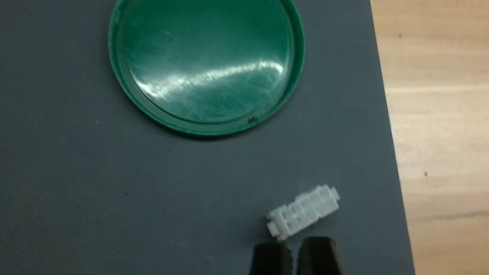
Judging from the image, the terminal is about three centimetres long.
The segment joining the terminal at column 304, row 210 and the lid at column 207, row 42 has a length of nine centimetres.
From the image, the width of the terminal is estimated at one centimetre.
From where the picture was taken, the terminal is about twenty centimetres away.
